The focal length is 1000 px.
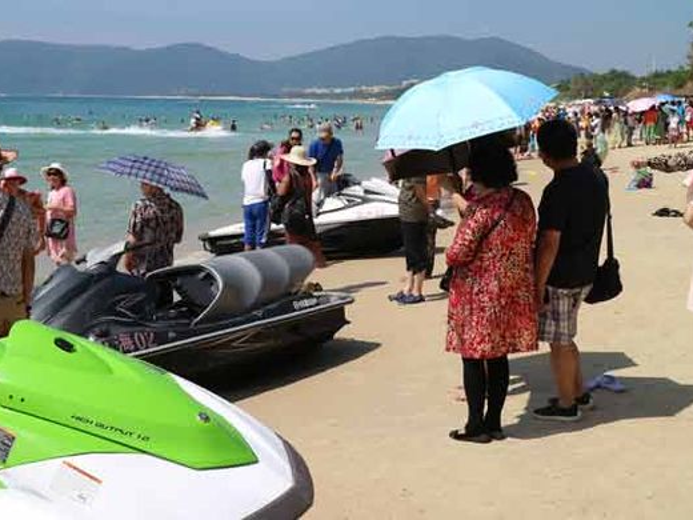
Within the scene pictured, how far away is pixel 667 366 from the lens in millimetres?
7134

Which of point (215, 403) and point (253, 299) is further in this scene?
point (253, 299)

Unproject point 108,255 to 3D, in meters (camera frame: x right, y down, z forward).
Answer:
(-1.63, -0.03, 6.75)

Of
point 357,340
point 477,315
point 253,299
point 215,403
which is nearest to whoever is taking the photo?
point 215,403

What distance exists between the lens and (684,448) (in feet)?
17.8

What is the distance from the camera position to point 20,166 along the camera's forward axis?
1272 inches

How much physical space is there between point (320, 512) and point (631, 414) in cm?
228

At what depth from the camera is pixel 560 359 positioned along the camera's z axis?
232 inches

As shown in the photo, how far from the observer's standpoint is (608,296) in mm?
5897

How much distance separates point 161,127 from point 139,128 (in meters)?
5.40

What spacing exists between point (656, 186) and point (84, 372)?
20.1m

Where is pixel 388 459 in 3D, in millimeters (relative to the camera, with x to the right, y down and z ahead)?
(228, 1088, 5480)

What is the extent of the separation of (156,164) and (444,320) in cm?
294

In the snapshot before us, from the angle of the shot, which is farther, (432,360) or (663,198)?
(663,198)

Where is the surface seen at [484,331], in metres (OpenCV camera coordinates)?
(0.73, 0.38, 5.34)

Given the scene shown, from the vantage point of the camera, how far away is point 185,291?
6.95m

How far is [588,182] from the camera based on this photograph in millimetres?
5587

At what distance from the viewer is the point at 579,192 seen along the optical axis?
556cm

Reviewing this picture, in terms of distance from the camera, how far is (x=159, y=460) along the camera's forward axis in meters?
2.88

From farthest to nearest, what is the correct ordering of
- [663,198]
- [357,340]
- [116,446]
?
1. [663,198]
2. [357,340]
3. [116,446]

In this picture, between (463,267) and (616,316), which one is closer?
(463,267)

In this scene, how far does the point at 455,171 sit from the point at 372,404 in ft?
5.32

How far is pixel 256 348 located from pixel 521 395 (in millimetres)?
1854
